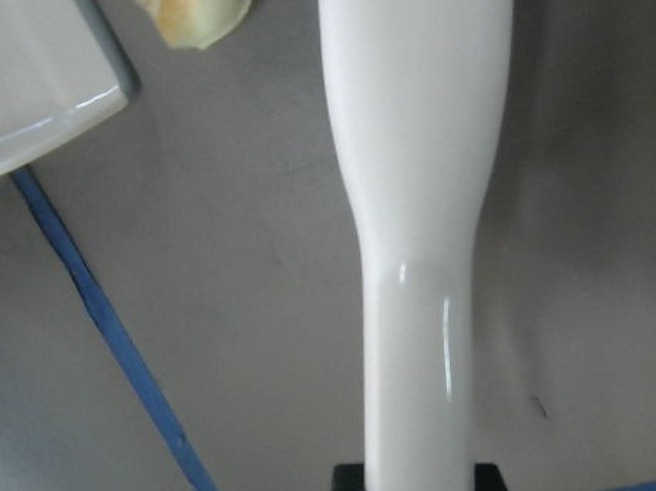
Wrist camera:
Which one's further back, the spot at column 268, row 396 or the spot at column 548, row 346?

the spot at column 268, row 396

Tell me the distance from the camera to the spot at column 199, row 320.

0.24 meters

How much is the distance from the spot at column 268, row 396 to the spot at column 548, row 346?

0.10 meters

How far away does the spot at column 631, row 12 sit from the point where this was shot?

0.17 meters

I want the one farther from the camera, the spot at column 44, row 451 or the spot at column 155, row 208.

the spot at column 44, row 451

